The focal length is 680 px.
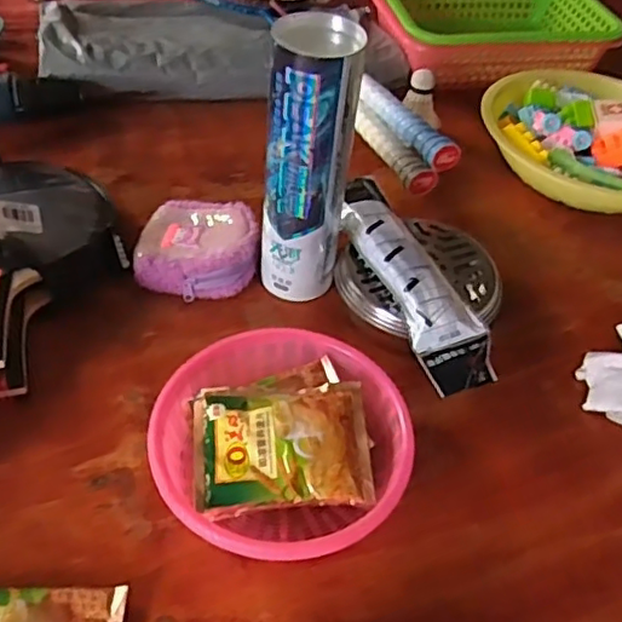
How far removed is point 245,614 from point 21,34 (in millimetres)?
804

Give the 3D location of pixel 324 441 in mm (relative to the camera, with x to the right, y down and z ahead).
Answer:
(9, 85, 449)

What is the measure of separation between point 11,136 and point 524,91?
0.563 meters

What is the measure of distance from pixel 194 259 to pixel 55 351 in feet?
0.430

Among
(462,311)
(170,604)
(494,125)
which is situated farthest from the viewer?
(494,125)

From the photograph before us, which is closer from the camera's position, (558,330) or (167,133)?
(558,330)

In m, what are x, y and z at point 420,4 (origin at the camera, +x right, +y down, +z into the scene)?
(0.158, -0.443, 0.967)

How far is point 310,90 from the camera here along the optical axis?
18.39 inches

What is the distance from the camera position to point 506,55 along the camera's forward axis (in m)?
0.849

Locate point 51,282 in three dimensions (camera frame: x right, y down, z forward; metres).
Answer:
(-0.209, -0.023, 0.559)

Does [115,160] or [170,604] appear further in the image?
[115,160]

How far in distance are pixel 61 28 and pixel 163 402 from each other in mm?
533

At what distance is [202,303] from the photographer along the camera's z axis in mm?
592

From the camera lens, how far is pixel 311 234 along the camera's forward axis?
56.0cm

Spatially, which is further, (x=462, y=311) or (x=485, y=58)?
(x=485, y=58)

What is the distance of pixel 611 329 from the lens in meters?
0.580

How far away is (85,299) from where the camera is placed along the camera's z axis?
58.3 cm

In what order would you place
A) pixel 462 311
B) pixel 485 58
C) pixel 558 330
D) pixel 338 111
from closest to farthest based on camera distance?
pixel 338 111
pixel 462 311
pixel 558 330
pixel 485 58

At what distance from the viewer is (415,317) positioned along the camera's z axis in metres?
0.531

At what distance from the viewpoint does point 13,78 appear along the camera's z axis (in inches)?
28.55

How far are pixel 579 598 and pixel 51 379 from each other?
0.401 m

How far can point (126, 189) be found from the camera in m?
0.696

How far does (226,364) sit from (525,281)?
0.320m
